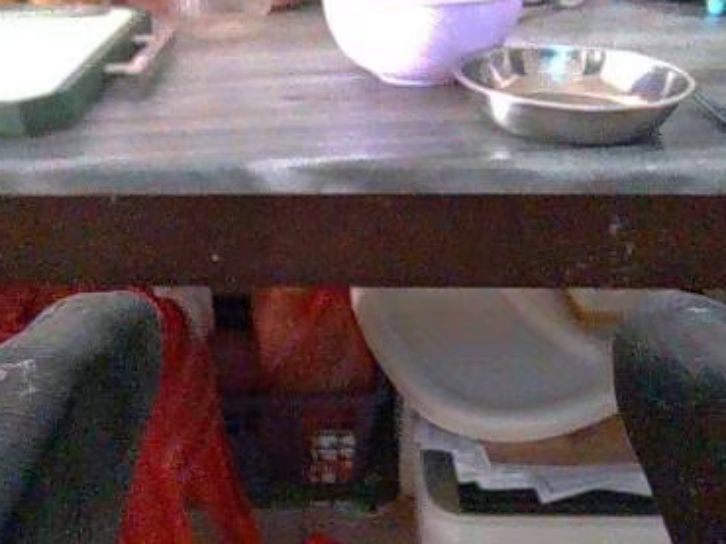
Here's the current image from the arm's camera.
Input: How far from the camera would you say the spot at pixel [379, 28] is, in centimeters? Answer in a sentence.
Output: The distance from the camera to the spot at pixel [379, 28] is 49 cm.
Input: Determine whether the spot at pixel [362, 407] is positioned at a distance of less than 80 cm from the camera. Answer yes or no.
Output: no
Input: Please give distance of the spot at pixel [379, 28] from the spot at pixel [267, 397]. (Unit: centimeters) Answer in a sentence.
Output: The distance separating the spot at pixel [379, 28] and the spot at pixel [267, 397] is roughly 67 cm.
